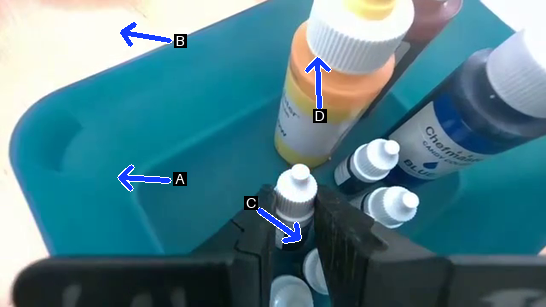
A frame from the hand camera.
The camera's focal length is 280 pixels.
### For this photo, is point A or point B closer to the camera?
Point A

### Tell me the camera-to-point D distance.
0.083 m

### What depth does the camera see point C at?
0.114 m

